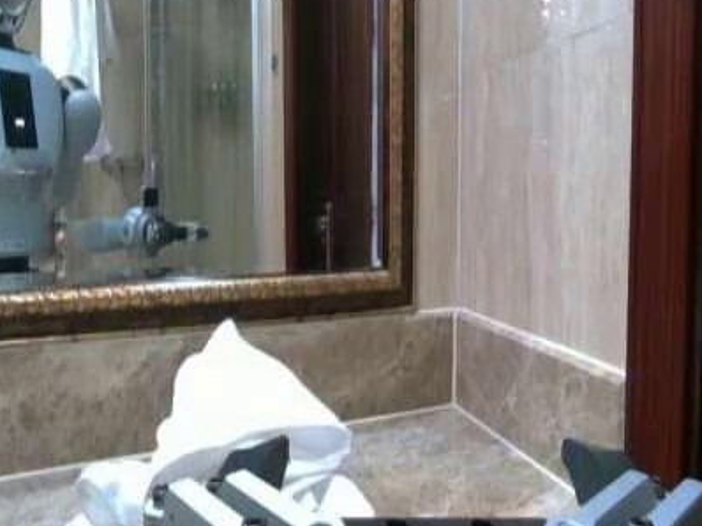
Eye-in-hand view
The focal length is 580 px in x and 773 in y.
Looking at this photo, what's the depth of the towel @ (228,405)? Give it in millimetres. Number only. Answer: 562
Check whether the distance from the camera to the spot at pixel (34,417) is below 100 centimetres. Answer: yes
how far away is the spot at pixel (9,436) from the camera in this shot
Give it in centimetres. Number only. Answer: 69.9
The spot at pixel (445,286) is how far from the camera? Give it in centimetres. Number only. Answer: 89.4
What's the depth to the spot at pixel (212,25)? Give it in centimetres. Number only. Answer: 241.0
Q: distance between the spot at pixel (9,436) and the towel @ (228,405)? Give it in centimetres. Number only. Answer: 31.5
